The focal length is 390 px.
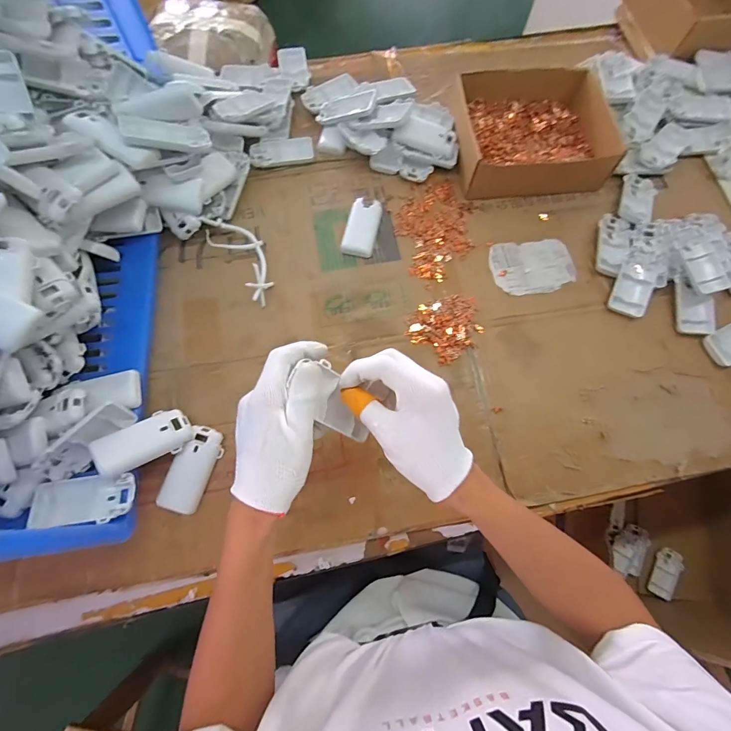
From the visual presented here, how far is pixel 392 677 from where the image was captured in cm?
31.6

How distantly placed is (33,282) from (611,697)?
1.916 feet

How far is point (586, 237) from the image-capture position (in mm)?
548

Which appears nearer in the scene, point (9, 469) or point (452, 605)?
point (9, 469)

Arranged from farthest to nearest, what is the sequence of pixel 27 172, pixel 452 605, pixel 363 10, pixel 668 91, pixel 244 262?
pixel 363 10
pixel 668 91
pixel 244 262
pixel 452 605
pixel 27 172

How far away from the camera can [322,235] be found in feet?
1.803

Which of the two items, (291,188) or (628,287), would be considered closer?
(628,287)

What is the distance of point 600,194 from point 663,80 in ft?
0.796

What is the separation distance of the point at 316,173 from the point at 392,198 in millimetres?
123

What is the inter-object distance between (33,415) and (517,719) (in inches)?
19.01

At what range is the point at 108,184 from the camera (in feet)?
1.391

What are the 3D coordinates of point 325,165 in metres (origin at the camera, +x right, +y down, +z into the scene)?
(-0.061, -0.304, 0.588)

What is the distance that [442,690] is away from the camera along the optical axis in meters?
0.289

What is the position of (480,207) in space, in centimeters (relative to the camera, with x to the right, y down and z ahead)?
(16.9, -23.2, 56.9)

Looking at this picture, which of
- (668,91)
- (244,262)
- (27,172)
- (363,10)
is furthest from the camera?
(363,10)

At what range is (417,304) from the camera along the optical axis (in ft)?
1.693

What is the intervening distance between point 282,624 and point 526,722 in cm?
32.4

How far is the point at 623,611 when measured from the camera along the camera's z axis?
350 mm

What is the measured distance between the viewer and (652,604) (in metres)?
0.746

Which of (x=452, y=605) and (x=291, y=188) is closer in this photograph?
(x=452, y=605)

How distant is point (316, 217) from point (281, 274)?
10.2cm

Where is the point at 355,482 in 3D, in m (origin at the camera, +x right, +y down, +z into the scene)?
(-0.012, 0.136, 0.452)

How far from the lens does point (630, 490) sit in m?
0.456
